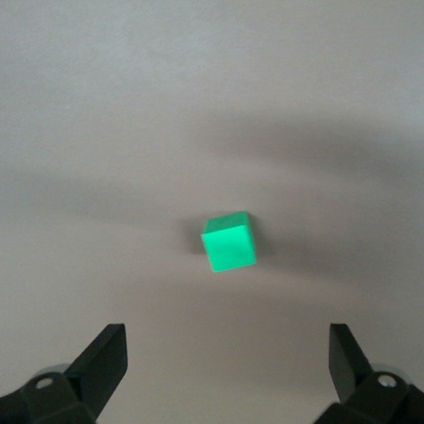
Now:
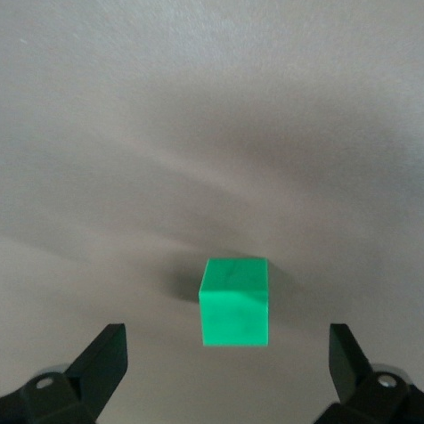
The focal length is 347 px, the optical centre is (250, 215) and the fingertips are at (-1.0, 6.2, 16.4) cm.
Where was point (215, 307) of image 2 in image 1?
[216, 242]
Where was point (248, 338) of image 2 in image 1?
[241, 260]
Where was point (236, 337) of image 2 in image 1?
[233, 262]
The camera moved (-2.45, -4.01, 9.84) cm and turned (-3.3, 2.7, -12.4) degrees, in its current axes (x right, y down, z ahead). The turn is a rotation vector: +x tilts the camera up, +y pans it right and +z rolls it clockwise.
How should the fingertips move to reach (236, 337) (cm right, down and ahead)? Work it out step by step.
In image 1: (233, 262)
Lens distortion: small
With the camera's turn undone = (233, 262) rotated by (3.3, -2.7, 12.4) degrees = (209, 236)
Shift in y = 236 − 337 = -101 px
Pixels from centre = 236 − 215 = 21 px
Depth = (focal length × move down − pixels from centre × move ahead) / shift = (347 × (-4.01) − 21 × 9.84) / (-101) = (-1391.47 − 206.64) / (-101) = -1598.11 / (-101) = 15.8 cm
Right of the camera = (x − centre x) × depth / focal length = (236 − 250) × 15.8 / 347 = -0.6 cm
Down from the camera = (y − centre y) × depth / focal length = (337 − 215) × 15.8 / 347 = 5.6 cm
From the fingertips = (right, down, depth) − fingertips = (-0.6, 5.6, 15.8) − (-1.0, 6.2, 16.4) = (0.4, -0.6, -0.6) cm
Is that point where the fingertips would close? yes
